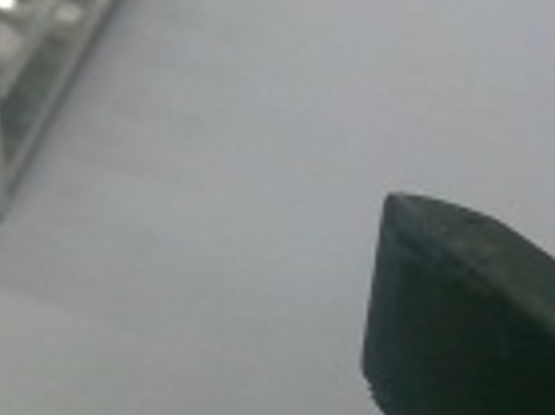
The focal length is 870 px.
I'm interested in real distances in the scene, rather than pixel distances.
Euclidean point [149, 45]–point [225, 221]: 3.1 inches
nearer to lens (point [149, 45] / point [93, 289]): Point [93, 289]
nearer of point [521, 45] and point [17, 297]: Point [17, 297]
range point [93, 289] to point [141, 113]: 2.7 inches
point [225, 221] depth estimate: 9.5 inches
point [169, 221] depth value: 9.3 inches
